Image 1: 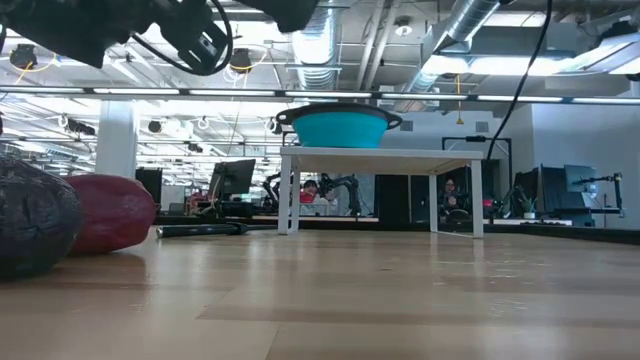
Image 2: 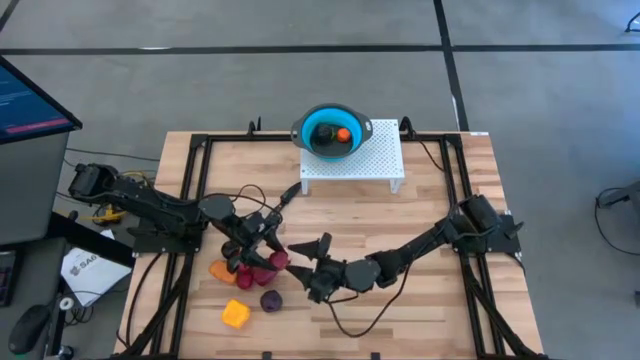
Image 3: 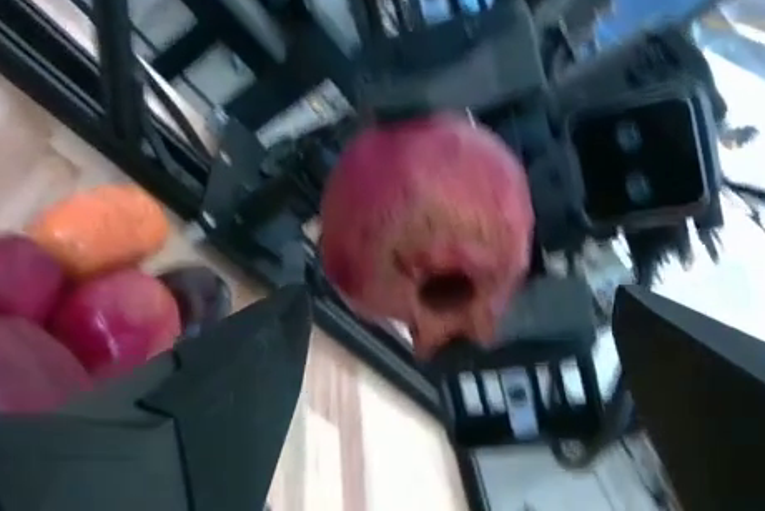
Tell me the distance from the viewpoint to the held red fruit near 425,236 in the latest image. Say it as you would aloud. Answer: ninety-five millimetres
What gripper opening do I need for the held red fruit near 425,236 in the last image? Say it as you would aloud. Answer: forty-two millimetres
